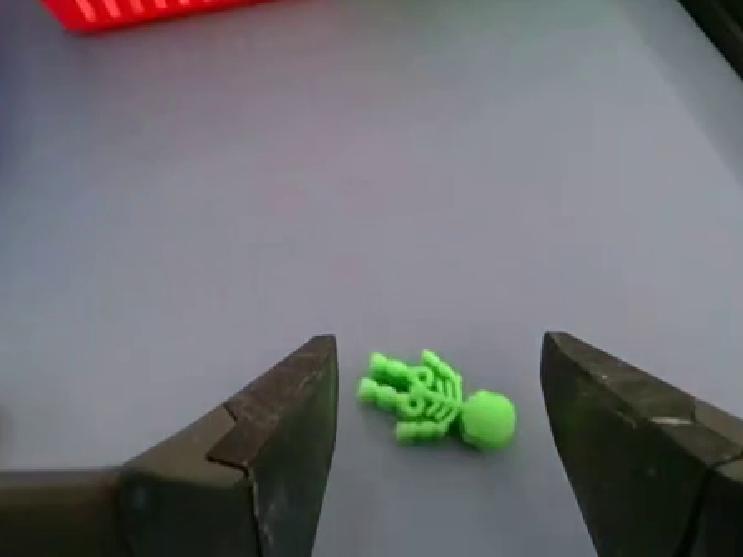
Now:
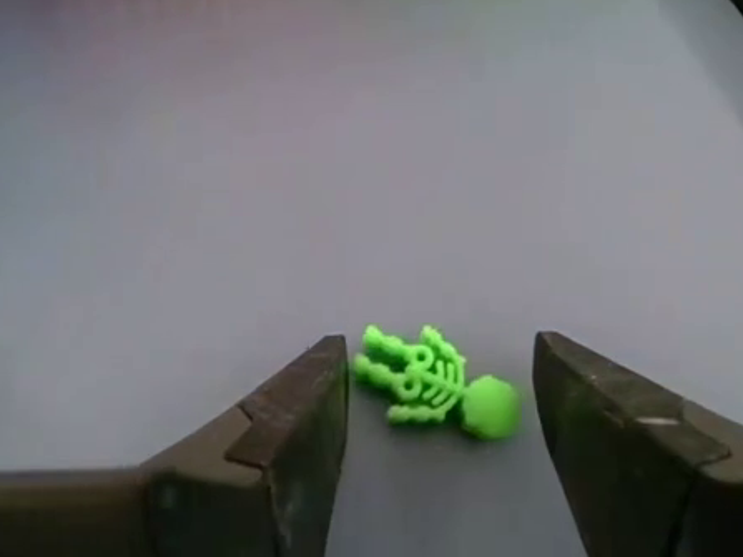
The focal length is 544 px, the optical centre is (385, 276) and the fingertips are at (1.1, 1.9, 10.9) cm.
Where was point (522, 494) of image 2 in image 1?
[521, 501]
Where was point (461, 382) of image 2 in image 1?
[459, 397]
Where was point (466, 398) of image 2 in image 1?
[465, 412]
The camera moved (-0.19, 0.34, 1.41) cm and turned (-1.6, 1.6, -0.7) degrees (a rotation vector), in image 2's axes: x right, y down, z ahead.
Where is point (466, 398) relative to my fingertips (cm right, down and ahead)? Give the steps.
Same point in image 1: (465, 412)
Lens distortion: small
With the camera's turn undone = (465, 412) rotated by (1.6, -1.6, 0.7) degrees = (448, 396)
Shift in x = 448 - 466 = -18 px
Pixels from centre = 448 - 385 = 63 px
Depth = (focal length * move right - pixels from centre * move ahead) / shift = (544 * (-0.19) - 63 * 1.41) / (-18) = (-103.36 - 88.83) / (-18) = -192.19 / (-18) = 10.7 cm
Right of the camera = (x - centre x) * depth / focal length = (466 - 385) * 10.7 / 544 = 1.6 cm
Down from the camera = (y - centre y) * depth / focal length = (398 - 276) * 10.7 / 544 = 2.4 cm
Offset = (right, down, depth) - fingertips = (1.6, 2.4, 10.7) - (1.1, 1.9, 10.9) = (0.5, 0.5, -0.2) cm
Would closing now pinch that exact spot? yes
